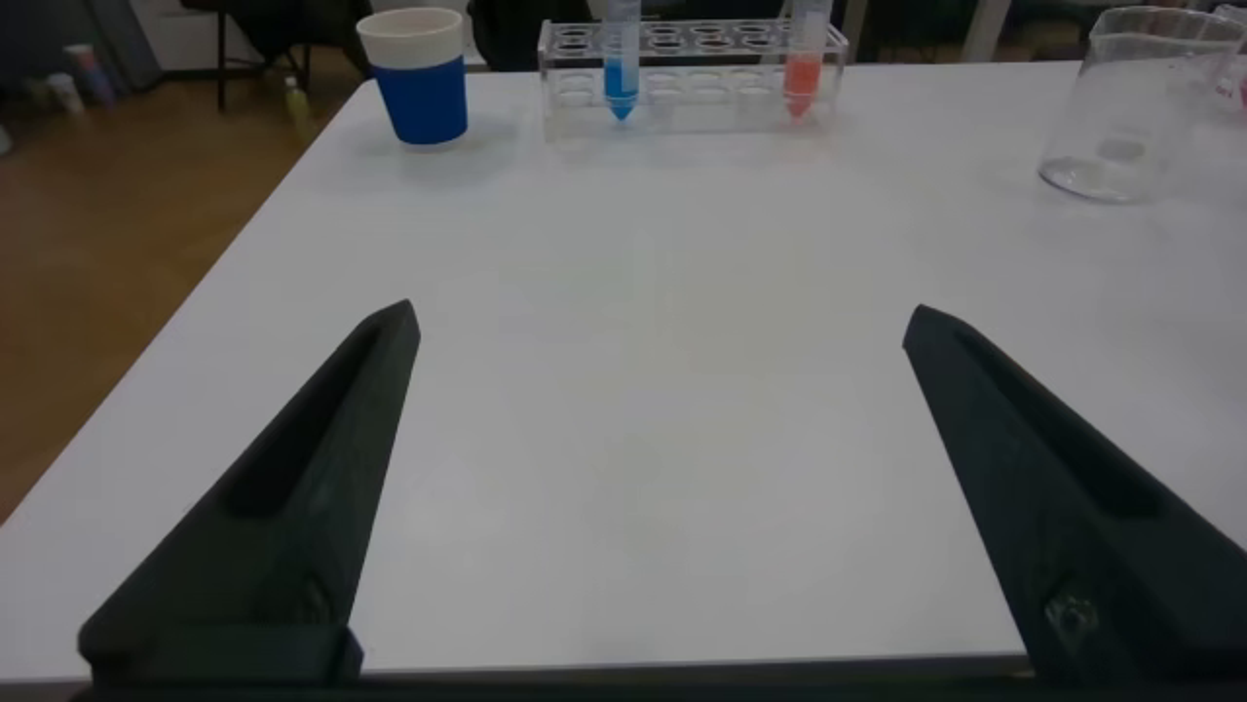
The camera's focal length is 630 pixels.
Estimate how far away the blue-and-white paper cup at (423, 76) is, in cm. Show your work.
Physical span ≈ 6.4 cm
Edges: (377, 78), (464, 75)
Span in pixels = √((464 − 377)² + (78 − 75)²) = 87 px
Distance = focal length × physical span / span in pixels = 630 × 6.4 / 87 = 46.3 cm
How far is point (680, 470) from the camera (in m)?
0.27
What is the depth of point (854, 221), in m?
0.42
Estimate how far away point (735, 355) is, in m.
0.32
